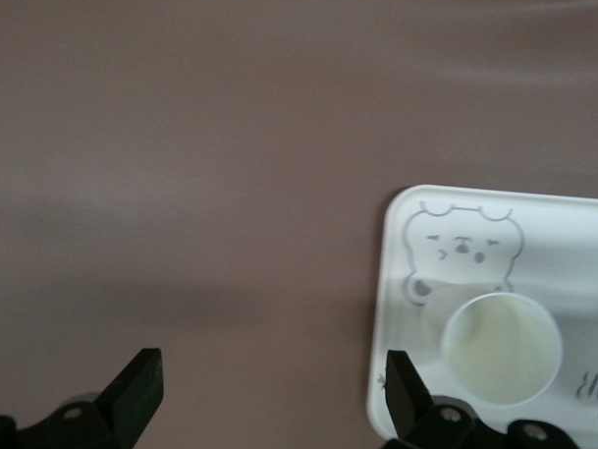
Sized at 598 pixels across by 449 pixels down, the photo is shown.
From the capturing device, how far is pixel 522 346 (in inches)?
12.78

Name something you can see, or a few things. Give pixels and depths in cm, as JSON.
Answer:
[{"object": "tray", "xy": [405, 330], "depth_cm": 32.8}]

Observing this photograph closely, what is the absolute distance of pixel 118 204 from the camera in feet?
1.11

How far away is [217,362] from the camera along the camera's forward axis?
13.23 inches

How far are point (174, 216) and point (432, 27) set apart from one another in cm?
27.9

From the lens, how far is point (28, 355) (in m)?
0.34

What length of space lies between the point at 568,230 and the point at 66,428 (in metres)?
0.37

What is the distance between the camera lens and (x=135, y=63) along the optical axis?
335 mm

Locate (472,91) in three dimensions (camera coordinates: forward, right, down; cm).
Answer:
(32.7, 15.0, -11.4)

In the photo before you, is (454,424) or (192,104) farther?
(192,104)

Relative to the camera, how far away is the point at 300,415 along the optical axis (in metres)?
0.33

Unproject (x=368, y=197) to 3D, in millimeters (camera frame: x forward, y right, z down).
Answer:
(330, 60, -23)

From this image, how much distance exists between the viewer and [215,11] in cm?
33.3

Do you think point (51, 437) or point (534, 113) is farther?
point (534, 113)

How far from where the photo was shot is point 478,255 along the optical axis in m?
0.33

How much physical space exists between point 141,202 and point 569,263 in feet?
1.23

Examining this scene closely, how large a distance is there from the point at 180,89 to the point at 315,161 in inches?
5.33
